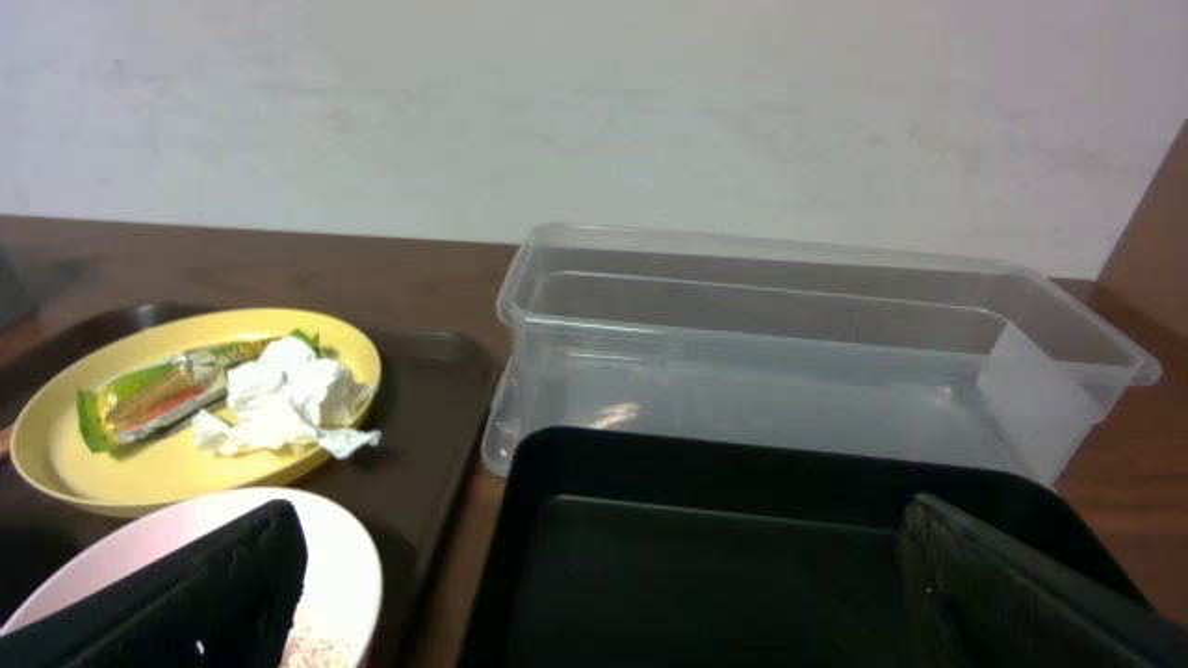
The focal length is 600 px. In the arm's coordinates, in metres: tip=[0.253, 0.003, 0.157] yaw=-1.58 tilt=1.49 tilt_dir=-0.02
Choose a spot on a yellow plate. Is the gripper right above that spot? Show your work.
Yellow plate: pixel (117, 485)
Going straight down, the gripper lands: below the image
Gap right in the image ≈ -0.235 m
Gap up in the image ≈ 0.161 m
Image right, in the arm's axes = (cos(yaw), sin(yaw)) = (cos(-1.58), sin(-1.58)) = (-0.009, -1.000)
Image up, in the arm's axes = (-sin(yaw), cos(yaw)) = (1.000, -0.009)
Move = gap right × image right + gap up × image up = -0.235 × (-0.009, -1.000) + 0.161 × (1.000, -0.009) = (0.163, 0.234) m
Goal = tip + move = (0.253, 0.003) + (0.163, 0.234) = (0.416, 0.237) m
Distance to move = √(0.163² + 0.234²) = 0.285 m
Lined up (within 0.02 m)? 0.285 ≥ 0.02, so no
